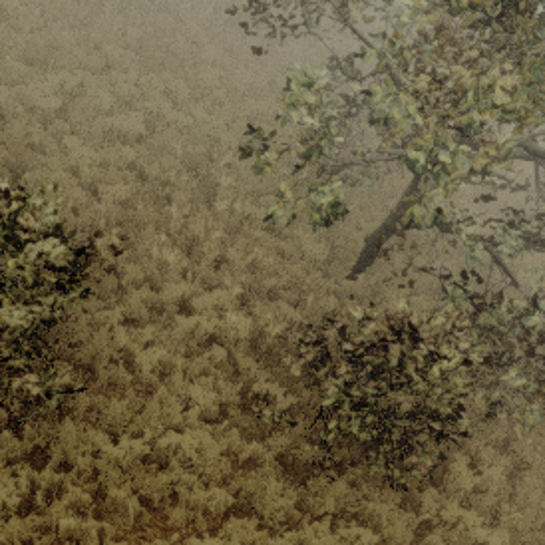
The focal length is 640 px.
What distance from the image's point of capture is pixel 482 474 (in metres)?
10.4

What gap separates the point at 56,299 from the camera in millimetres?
7110

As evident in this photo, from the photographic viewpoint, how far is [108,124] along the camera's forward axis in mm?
13900

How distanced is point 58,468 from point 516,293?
10.9 m

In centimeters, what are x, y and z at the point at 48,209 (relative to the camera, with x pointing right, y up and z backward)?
(-238, 61, -699)

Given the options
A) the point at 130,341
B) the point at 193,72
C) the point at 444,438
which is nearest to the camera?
the point at 444,438

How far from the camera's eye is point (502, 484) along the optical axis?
32.3 feet

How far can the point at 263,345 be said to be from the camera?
10747mm

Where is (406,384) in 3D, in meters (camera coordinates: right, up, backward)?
(1.79, -1.53, -8.34)

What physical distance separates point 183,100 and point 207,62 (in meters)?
3.48

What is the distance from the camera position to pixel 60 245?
6.53 meters

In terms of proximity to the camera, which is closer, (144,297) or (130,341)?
(130,341)

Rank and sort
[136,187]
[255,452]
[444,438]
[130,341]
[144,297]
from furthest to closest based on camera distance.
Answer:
[136,187], [144,297], [130,341], [255,452], [444,438]

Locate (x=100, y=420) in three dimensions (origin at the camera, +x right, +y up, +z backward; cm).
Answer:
(-226, -197, -814)

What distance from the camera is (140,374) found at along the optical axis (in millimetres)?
9243

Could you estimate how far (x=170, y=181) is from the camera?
13280 millimetres

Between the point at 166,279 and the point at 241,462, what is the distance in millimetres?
3731

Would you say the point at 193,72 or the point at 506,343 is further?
the point at 193,72

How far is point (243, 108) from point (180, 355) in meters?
9.31

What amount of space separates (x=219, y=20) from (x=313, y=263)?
12.1m

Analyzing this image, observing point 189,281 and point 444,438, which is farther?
point 189,281

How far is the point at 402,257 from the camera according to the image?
14.6m

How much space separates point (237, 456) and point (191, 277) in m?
3.56
